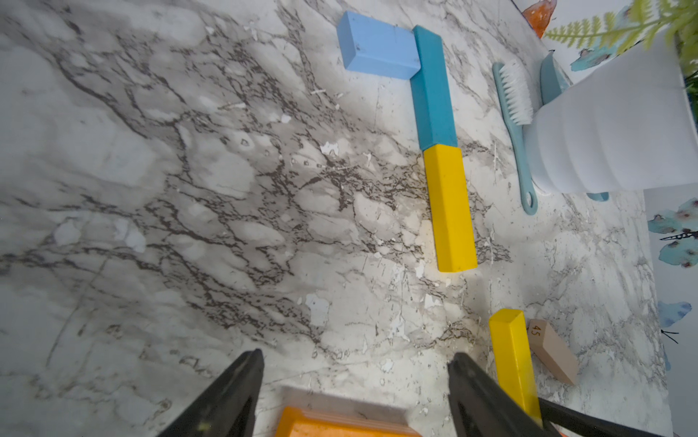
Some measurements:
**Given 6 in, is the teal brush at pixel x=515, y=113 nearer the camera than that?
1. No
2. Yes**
1. No

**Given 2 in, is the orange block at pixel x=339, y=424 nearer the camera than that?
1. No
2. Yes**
1. No

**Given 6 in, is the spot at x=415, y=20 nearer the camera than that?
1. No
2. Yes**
1. No

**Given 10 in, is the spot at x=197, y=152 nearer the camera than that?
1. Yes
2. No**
1. Yes

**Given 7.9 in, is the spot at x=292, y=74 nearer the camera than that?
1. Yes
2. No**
1. Yes

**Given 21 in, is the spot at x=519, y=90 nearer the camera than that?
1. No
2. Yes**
2. Yes

